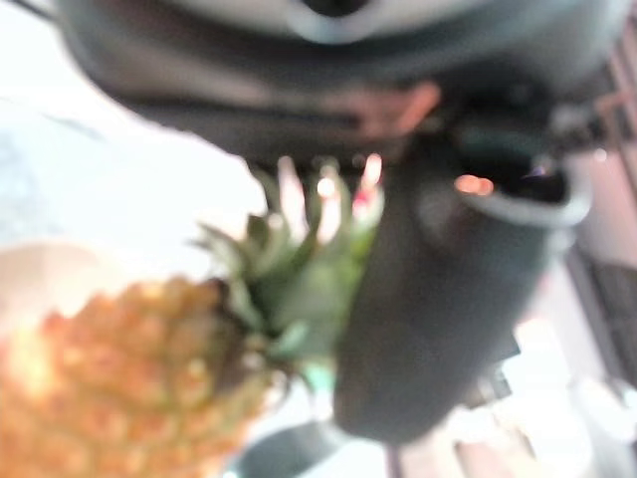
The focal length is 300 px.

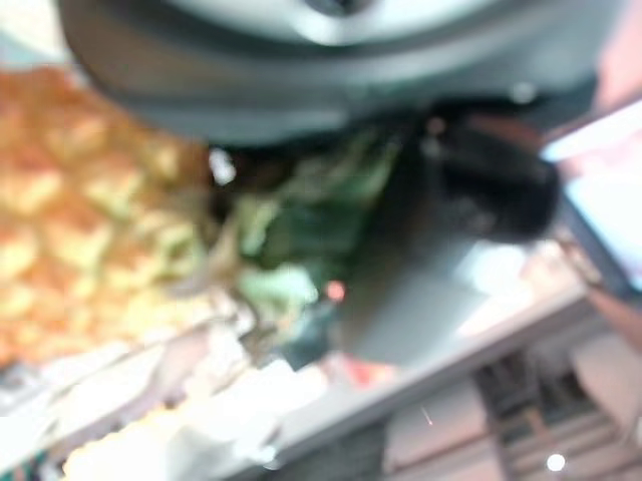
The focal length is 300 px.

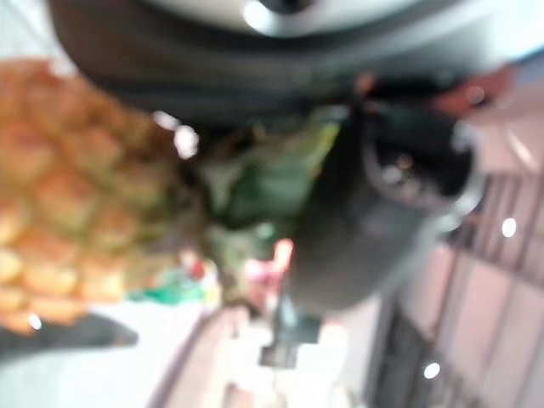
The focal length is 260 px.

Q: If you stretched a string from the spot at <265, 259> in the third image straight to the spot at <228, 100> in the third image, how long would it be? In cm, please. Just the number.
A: 6.6
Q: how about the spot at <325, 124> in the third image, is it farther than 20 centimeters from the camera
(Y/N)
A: N
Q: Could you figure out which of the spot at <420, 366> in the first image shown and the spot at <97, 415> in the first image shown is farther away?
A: spot at <97, 415> in the first image shown
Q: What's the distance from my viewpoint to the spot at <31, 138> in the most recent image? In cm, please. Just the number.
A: 8.1
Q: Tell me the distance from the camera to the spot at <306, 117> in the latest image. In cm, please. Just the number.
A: 7.3
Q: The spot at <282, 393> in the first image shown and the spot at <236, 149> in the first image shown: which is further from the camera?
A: spot at <282, 393> in the first image shown
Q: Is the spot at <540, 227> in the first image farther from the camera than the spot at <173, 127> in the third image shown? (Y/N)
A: N
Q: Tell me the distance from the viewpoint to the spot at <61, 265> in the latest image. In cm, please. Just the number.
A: 8.8
